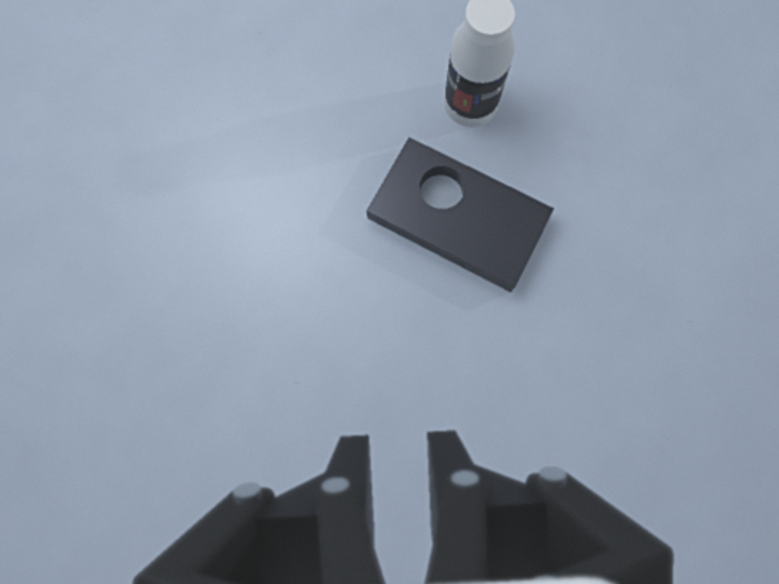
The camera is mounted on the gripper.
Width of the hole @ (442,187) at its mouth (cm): 3.3
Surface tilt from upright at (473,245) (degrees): 90
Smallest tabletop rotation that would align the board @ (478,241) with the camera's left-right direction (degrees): 28
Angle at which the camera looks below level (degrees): 80
